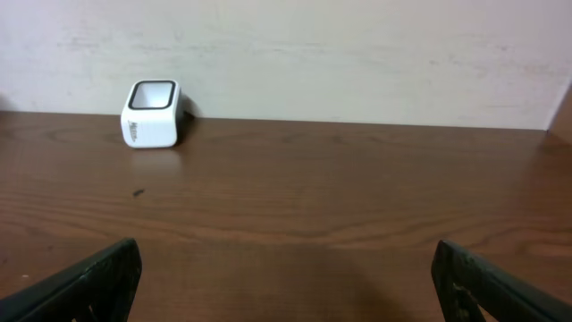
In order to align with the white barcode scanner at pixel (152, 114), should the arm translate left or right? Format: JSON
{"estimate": "left"}
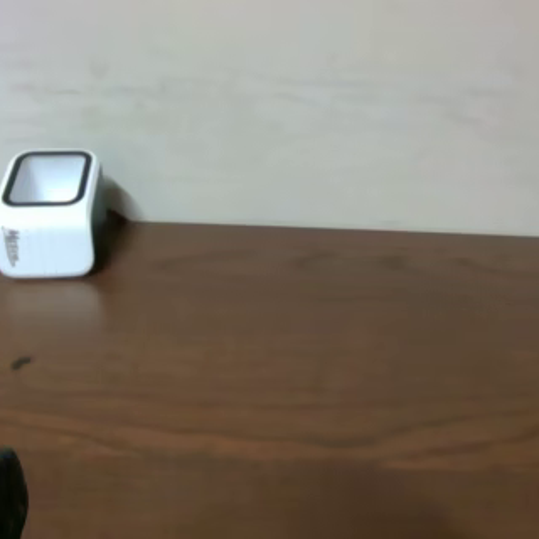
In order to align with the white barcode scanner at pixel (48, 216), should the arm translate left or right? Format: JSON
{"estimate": "left"}
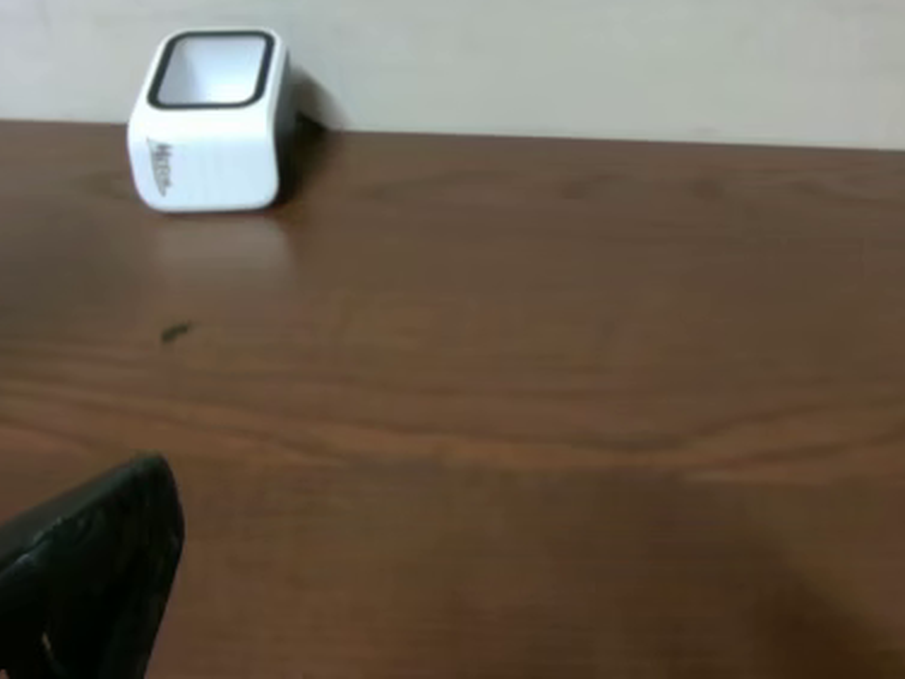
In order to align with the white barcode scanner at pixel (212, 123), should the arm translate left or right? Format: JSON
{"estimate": "left"}
